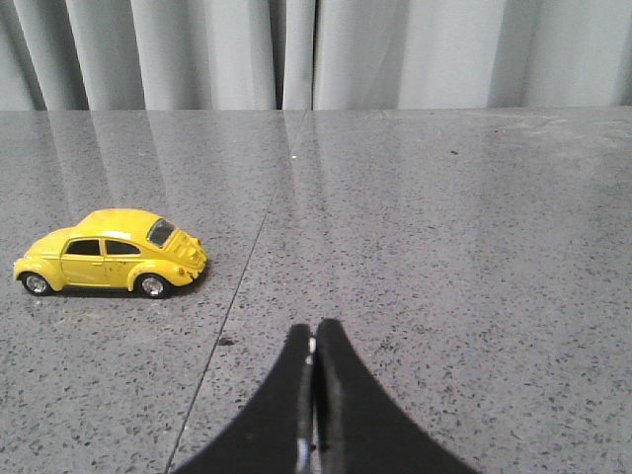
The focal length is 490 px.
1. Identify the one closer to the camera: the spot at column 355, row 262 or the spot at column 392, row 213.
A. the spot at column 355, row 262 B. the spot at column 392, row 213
A
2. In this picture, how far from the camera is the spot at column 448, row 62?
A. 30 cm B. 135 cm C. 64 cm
C
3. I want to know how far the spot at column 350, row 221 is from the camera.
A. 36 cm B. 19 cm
A
